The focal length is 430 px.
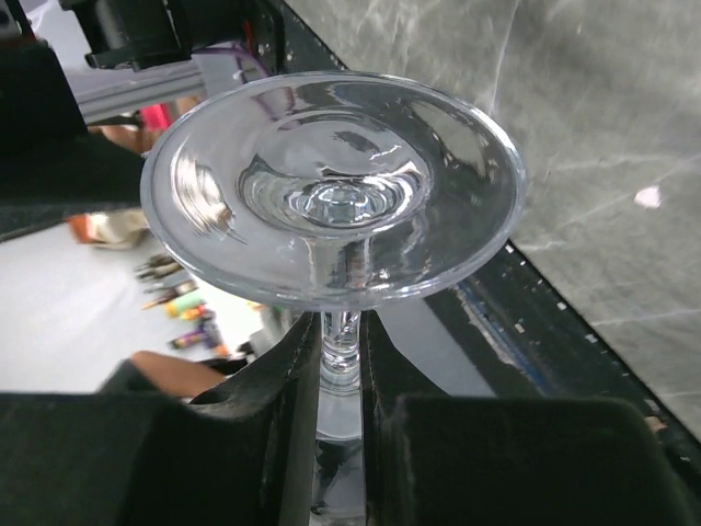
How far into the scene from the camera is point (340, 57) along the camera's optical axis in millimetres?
324

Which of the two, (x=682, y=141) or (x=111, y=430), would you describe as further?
(x=682, y=141)

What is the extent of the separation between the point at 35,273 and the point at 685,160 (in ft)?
9.659

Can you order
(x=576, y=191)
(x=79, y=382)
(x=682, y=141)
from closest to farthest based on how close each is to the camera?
(x=682, y=141)
(x=576, y=191)
(x=79, y=382)

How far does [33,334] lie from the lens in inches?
88.68

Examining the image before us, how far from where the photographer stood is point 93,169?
0.568 ft

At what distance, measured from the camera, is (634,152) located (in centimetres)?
16.2

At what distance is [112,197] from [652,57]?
19.8 cm

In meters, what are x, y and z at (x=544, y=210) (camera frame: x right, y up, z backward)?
(0.092, 0.024, -0.212)

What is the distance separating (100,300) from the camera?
233.0 centimetres

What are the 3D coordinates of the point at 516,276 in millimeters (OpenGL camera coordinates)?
(91, -9, -248)

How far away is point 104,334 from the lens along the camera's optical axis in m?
2.261

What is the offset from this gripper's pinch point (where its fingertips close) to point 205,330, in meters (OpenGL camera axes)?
(-0.801, -0.349, -2.114)

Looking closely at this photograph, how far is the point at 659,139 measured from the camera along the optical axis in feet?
0.501

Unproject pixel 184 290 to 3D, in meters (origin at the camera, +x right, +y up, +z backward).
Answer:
(-0.955, -0.167, -2.357)

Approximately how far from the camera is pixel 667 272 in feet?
0.555

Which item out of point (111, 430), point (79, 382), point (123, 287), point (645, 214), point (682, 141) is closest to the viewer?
point (111, 430)

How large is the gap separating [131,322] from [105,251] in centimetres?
47.6

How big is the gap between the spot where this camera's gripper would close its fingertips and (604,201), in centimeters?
12.2

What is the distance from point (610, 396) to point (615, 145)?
12.9cm

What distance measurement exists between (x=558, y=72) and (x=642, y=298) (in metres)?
0.102

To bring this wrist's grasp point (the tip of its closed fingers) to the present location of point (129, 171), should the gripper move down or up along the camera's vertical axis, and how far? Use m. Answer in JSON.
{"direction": "up", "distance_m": 0.055}

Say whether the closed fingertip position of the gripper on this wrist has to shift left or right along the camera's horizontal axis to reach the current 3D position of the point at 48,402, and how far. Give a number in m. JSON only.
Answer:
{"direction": "left", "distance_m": 0.019}

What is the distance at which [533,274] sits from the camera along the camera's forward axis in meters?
0.235

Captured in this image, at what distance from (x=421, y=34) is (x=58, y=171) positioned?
19.1 centimetres

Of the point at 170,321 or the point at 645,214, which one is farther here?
the point at 170,321
